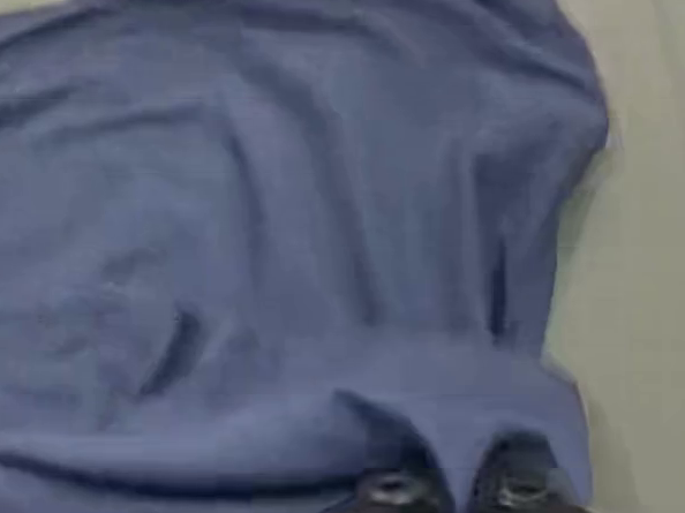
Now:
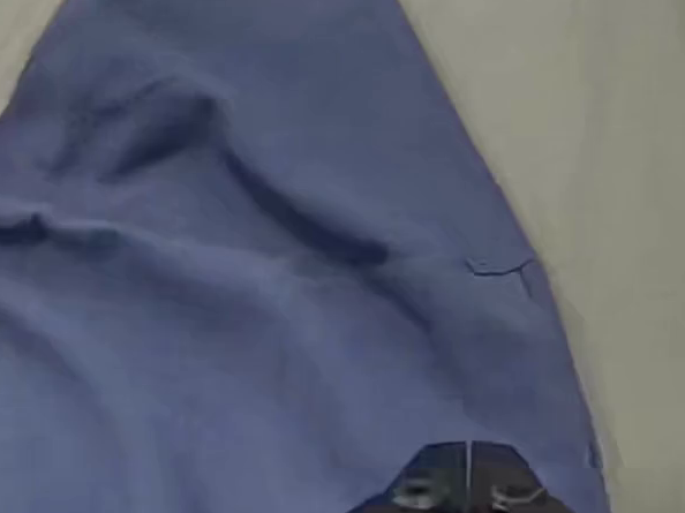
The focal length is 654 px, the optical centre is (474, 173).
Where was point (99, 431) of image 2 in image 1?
[329, 215]
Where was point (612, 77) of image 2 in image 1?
[622, 72]
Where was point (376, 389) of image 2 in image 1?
[495, 193]
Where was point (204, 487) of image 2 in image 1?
[397, 238]
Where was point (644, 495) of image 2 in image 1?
[635, 250]
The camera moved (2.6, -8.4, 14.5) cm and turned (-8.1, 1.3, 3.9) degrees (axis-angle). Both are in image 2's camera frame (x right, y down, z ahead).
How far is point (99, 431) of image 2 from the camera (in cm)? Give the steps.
Same point in image 1: (329, 215)
Lens distortion: too large to triangulate
Depth by eye ≈ 14.4 cm
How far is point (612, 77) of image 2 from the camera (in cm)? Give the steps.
Same point in image 1: (622, 72)
Lens distortion: small
Corrected for the turn = (622, 72) rotated by (8.1, -1.3, -3.9) degrees = (601, -34)
Shift in y = -34 - 77 = -111 px
Pixels from centre = -34 - 173 = -207 px
Depth = (focal length · move down - pixels from centre · move ahead) / shift = (654 · (-8.4) - (-207) · 14.5) / (-111) = (-5493.6 - (-3001.5)) / (-111) = -2492.1 / (-111) = 22.5 cm
